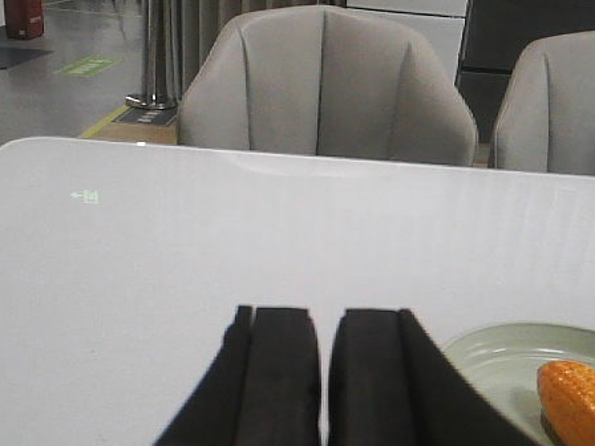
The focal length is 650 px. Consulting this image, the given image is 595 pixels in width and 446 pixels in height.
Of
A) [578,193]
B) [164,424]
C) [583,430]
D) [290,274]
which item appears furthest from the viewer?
[578,193]

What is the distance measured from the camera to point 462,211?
2.393ft

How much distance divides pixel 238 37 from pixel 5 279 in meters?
0.68

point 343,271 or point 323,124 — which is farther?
point 323,124

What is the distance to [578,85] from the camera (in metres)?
1.12

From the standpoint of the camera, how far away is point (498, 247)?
25.27 inches

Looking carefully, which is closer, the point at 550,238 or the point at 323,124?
the point at 550,238

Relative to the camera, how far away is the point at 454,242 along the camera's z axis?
0.65m

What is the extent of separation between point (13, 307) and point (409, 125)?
0.75 m

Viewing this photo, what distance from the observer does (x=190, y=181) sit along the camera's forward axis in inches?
30.12

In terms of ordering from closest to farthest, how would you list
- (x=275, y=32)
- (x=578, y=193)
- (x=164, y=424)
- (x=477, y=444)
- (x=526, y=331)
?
(x=477, y=444), (x=164, y=424), (x=526, y=331), (x=578, y=193), (x=275, y=32)

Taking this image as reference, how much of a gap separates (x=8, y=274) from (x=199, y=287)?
153 millimetres

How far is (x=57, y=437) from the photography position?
0.37m

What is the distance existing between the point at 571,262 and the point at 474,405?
589 mm

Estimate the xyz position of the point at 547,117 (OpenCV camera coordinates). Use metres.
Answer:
(0.436, -0.184, 1.115)

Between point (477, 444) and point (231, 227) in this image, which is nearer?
point (477, 444)

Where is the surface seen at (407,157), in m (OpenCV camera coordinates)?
(0.186, -0.112, 1.096)

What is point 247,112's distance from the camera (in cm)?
109.9

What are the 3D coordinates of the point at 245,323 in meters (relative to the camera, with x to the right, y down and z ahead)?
(-0.008, 0.016, 0.105)

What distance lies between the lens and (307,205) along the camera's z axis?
72.0cm

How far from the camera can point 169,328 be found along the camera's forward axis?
479 millimetres

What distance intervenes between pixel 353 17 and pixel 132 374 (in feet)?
2.89

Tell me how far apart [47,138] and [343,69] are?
0.51 meters
